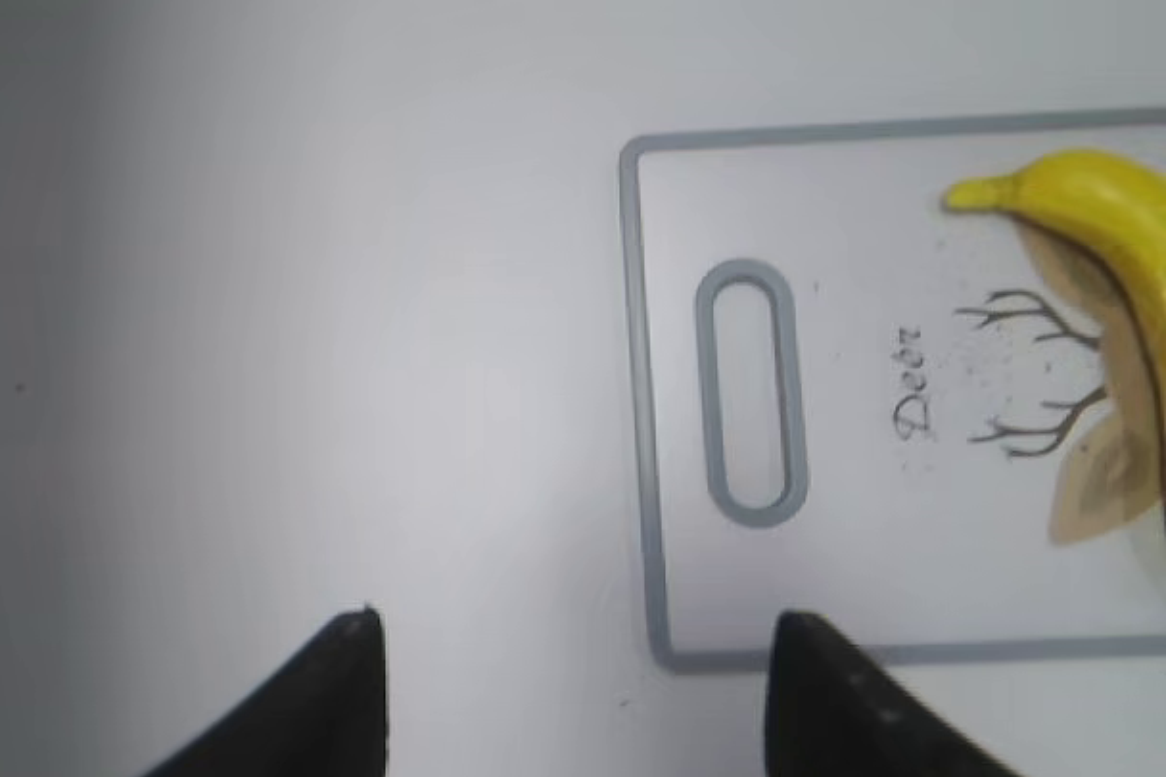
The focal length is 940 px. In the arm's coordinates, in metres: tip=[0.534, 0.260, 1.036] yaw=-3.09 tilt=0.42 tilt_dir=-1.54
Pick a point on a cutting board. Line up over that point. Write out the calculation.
Cutting board: at (835, 394)
Spot straight below the gripper: (556, 551)
Offset right in the image ~ 0.114 m
Offset up in the image ~ 0.065 m
Image right, in the arm's axes = (cos(yaw), sin(yaw)) = (cos(-3.09), sin(-3.09)) = (-0.999, -0.052)
Image up, in the arm's axes = (-sin(yaw), cos(yaw)) = (0.052, -0.999)
Move = offset right * image right + offset up * image up = 0.114 * (-0.999, -0.052) + 0.065 * (0.052, -0.999) = (-0.111, -0.071) m
New position = tip + move = (0.534, 0.260) + (-0.111, -0.071) = (0.423, 0.189) m
Length of the move = sqrt((-0.111)**2 + (-0.071)**2) = 0.132 m
Lined up to begin with (within 0.02 m)? 0.132 >= 0.02, so no
